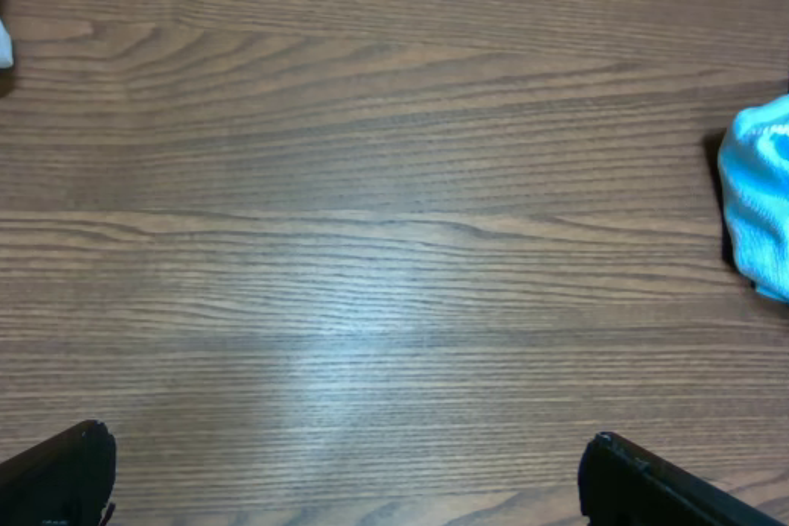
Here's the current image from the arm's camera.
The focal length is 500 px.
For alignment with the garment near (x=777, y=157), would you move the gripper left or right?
Right

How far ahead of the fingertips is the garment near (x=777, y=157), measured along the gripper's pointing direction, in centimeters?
23.9 cm

